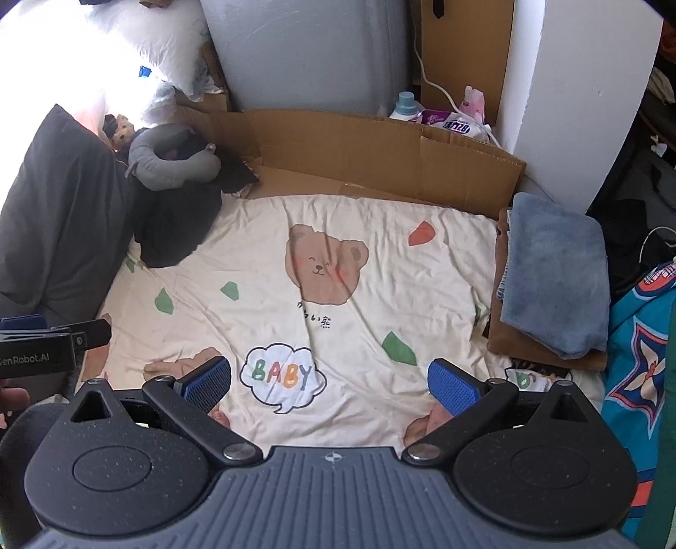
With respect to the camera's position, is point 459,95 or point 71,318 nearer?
point 71,318

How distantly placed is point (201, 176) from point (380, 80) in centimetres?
54.7

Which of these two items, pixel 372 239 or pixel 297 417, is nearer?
pixel 297 417

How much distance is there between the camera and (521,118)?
1.644 feet

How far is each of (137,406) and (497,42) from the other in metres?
1.014

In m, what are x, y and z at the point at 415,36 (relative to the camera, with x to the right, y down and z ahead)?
(0.231, -0.739, 0.702)

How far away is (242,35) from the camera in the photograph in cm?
59.9

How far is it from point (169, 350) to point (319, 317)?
367 mm

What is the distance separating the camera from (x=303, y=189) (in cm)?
87.4

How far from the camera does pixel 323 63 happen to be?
2.067 feet

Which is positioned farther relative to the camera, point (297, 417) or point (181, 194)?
point (181, 194)

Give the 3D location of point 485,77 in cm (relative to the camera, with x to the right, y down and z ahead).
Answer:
(43.7, -61.7, 71.0)

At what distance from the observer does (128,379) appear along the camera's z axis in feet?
2.060

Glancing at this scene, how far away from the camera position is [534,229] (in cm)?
52.8

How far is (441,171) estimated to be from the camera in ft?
2.239

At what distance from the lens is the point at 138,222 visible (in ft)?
2.535

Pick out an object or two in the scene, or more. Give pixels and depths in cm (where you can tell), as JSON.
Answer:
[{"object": "folded blue-grey towel", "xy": [554, 270], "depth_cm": 49.3}, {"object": "teal patterned garment", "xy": [637, 362]}, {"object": "brown folded cloth", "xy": [545, 353], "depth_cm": 48.4}]

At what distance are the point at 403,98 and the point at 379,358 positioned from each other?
0.635m
